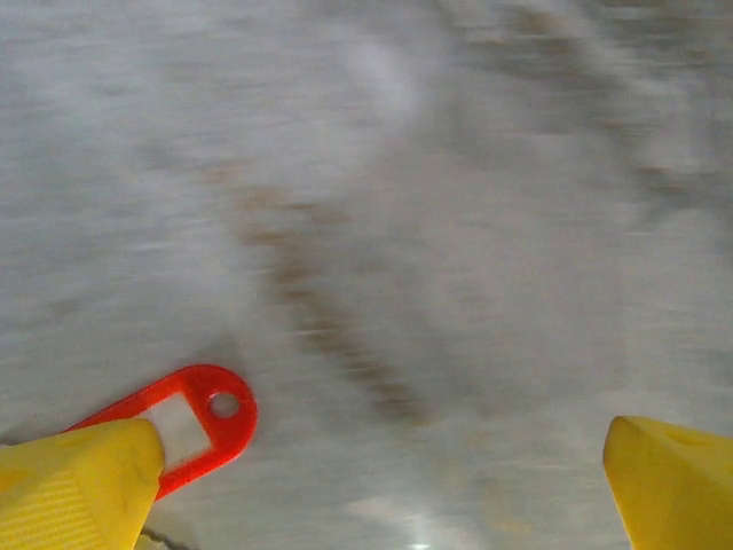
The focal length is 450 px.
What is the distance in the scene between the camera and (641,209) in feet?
0.341

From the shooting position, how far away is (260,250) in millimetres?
93

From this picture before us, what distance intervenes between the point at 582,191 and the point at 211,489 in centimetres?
10.5

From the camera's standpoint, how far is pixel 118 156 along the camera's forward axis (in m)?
0.087

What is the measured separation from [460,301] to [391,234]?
0.071 feet

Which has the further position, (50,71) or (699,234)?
(699,234)

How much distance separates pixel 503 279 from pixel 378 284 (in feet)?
0.093

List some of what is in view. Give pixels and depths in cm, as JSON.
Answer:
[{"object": "red key", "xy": [192, 422], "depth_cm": 9.3}]

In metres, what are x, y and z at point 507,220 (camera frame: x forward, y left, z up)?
(0.100, -0.030, 0.012)

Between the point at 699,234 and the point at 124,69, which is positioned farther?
the point at 699,234

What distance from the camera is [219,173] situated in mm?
90

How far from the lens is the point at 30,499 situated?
6.3 centimetres

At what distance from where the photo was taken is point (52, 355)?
88 millimetres

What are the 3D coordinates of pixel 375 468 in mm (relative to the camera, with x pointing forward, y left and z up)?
(100, -1, -43)

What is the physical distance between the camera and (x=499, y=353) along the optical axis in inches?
4.00

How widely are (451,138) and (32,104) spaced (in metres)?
0.083

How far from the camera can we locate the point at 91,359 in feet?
0.293
